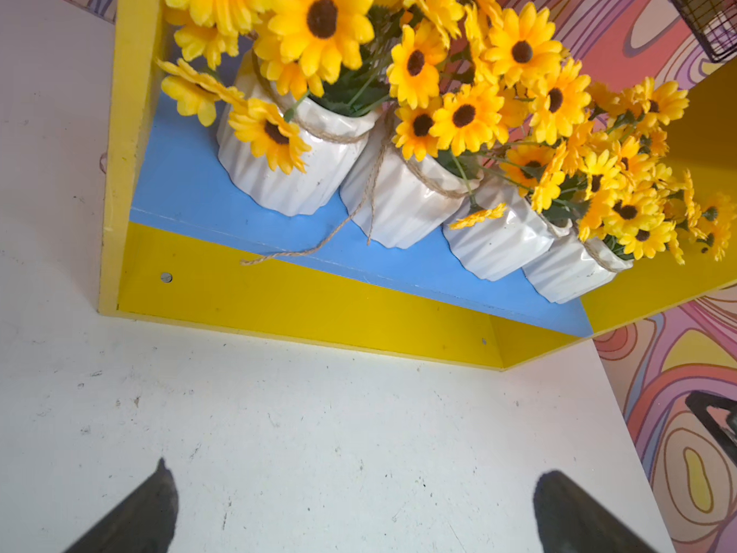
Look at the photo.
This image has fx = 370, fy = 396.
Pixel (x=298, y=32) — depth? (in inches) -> Looks like 5.1in.
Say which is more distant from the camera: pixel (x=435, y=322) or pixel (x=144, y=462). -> Pixel (x=435, y=322) is further.
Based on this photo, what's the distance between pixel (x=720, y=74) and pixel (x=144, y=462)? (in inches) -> Roughly 25.6in.
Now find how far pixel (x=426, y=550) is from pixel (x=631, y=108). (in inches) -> Just about 15.5in.
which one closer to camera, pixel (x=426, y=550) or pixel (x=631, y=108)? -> The closer one is pixel (x=631, y=108).
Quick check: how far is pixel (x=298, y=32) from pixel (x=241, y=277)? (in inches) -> It comes to 10.5in.
